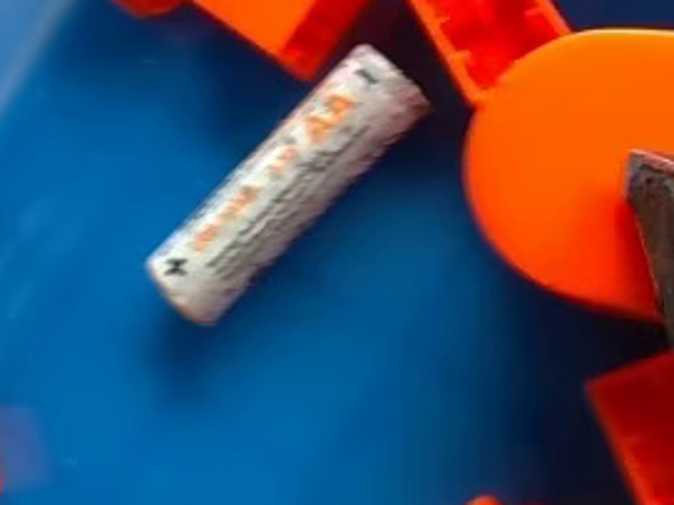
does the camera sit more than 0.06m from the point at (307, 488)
Yes
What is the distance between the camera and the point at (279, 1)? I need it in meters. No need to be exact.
0.14m
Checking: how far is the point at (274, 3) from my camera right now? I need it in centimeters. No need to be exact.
14cm
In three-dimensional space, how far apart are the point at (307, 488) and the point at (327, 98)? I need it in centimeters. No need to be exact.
5cm
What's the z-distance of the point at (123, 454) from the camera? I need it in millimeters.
151mm
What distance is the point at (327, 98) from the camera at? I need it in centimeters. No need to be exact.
14cm
